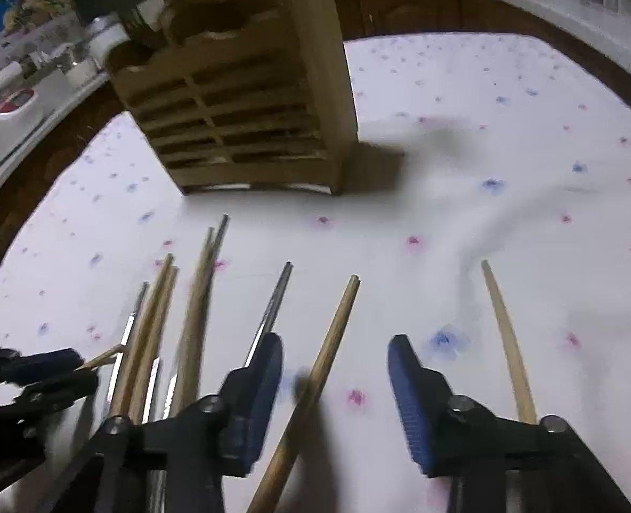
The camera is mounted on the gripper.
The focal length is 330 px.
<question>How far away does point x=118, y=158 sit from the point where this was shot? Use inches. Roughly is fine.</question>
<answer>That's 14 inches.</answer>
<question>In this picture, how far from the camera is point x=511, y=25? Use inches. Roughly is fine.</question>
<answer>19 inches from the camera.</answer>
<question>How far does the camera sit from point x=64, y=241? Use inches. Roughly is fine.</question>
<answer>11 inches from the camera.</answer>
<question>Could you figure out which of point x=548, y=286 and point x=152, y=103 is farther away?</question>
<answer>Point x=152, y=103, it's more distant.</answer>
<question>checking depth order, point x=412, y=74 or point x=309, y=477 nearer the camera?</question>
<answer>Point x=309, y=477 is closest.</answer>
